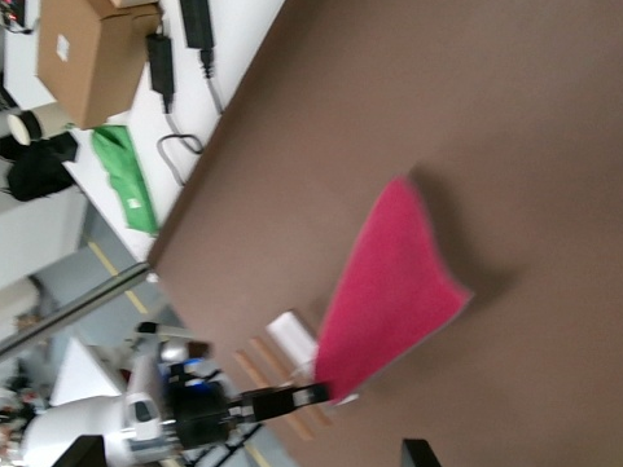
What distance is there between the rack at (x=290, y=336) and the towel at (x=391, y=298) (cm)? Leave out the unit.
43.9
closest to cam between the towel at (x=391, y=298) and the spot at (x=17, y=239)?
towel at (x=391, y=298)
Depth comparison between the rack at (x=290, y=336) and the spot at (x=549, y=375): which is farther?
rack at (x=290, y=336)
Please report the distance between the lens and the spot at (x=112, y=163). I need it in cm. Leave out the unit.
127.0
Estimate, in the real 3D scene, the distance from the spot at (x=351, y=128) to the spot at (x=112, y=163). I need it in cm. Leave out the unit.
75.1
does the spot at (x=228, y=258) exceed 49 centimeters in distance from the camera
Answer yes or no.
Yes
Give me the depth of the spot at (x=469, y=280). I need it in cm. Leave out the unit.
76.5
